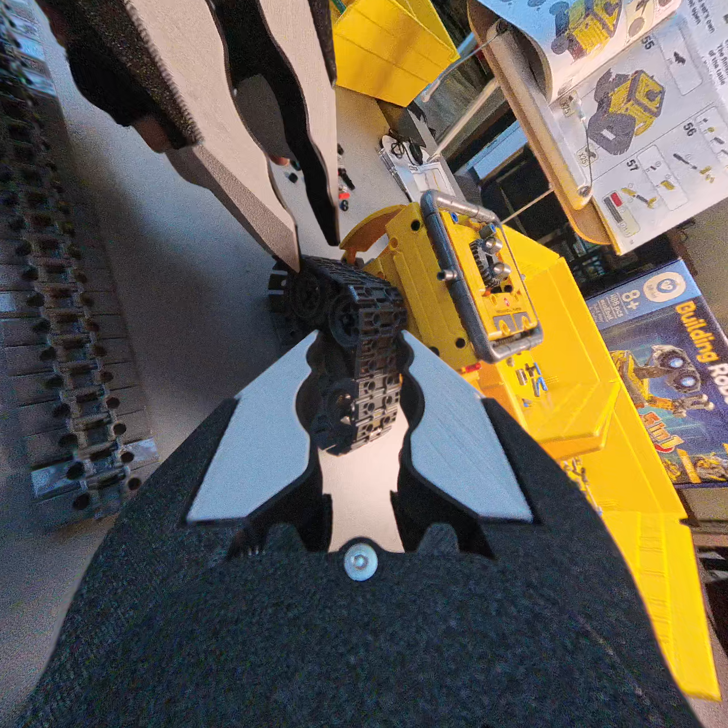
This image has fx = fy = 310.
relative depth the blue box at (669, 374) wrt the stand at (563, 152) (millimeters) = 122
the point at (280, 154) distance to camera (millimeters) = 156
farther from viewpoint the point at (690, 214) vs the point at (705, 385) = point at (705, 385)
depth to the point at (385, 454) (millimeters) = 235
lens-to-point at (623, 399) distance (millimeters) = 465
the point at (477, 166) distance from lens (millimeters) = 3350
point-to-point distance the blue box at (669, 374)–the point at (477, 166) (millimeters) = 3713
